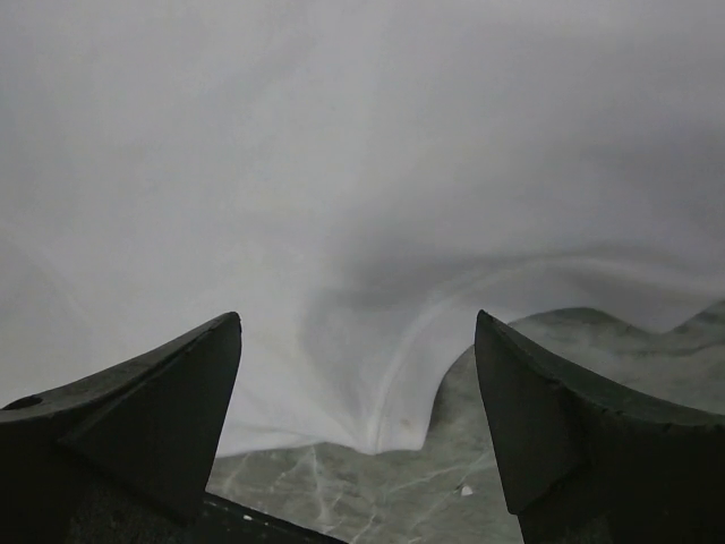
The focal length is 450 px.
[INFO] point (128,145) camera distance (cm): 21.3
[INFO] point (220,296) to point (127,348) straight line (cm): 8.0
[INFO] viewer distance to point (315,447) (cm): 25.4
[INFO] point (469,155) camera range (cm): 17.7
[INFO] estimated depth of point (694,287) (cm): 17.4
